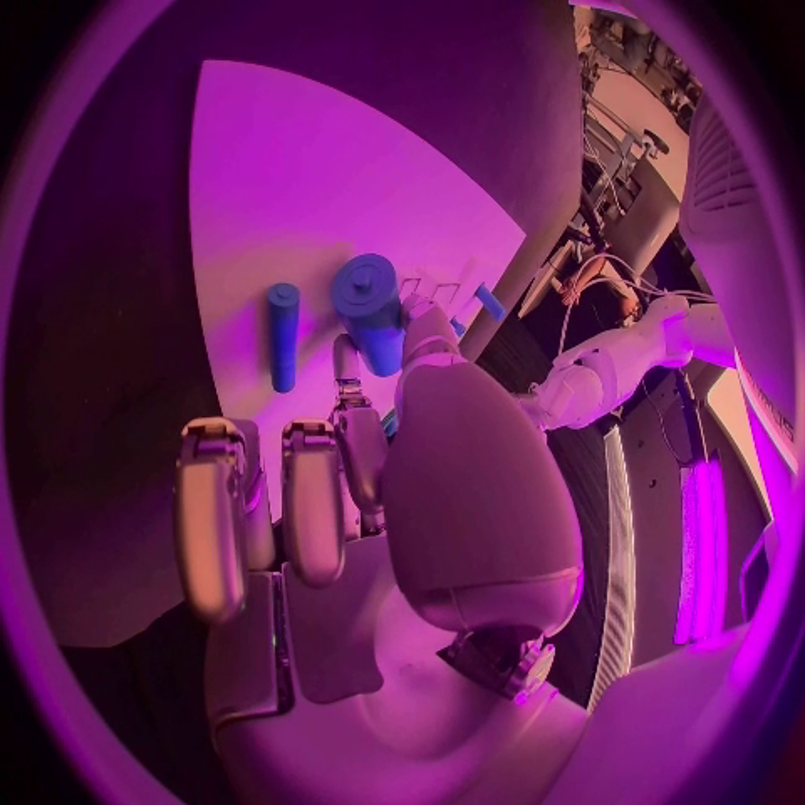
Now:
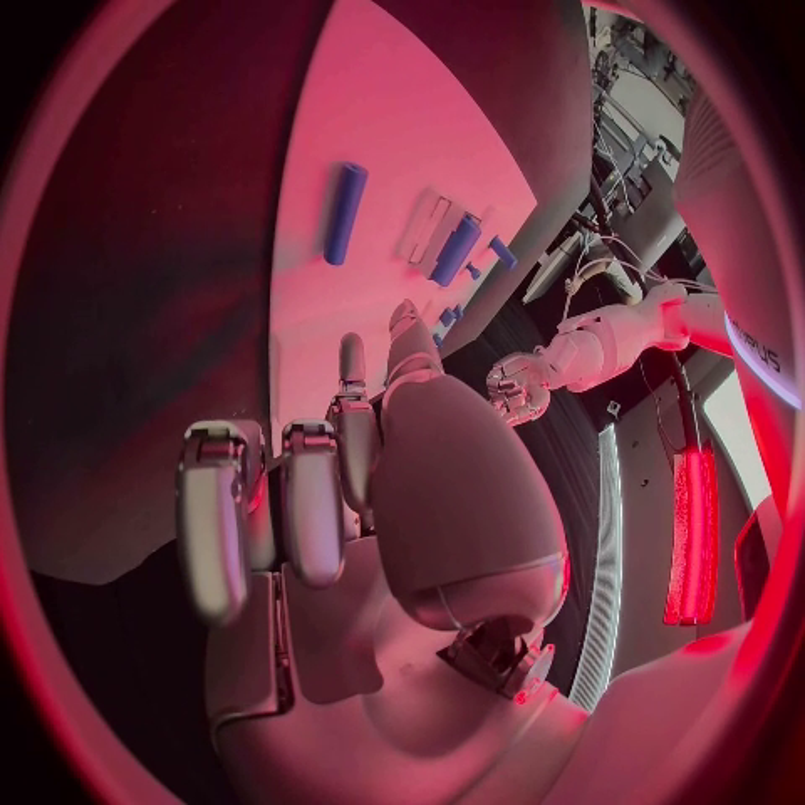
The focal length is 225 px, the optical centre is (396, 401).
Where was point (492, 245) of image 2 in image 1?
[476, 294]
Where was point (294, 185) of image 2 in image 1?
[221, 333]
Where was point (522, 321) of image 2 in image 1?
[520, 334]
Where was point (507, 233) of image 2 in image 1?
[492, 278]
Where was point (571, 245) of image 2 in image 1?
[564, 253]
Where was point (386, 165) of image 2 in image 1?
[330, 268]
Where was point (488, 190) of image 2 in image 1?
[468, 244]
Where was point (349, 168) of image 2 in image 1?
[276, 303]
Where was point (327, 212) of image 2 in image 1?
[269, 341]
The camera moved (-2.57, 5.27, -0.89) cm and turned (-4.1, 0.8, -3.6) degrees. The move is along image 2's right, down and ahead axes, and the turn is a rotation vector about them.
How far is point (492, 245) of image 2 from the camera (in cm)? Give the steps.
In image 1: (476, 294)
Lens distortion: too large to triangulate
Estimated depth ~ 26.9 cm
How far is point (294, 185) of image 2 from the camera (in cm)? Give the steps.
In image 1: (221, 333)
Lens distortion: too large to triangulate
Estimated depth ~ 8.7 cm
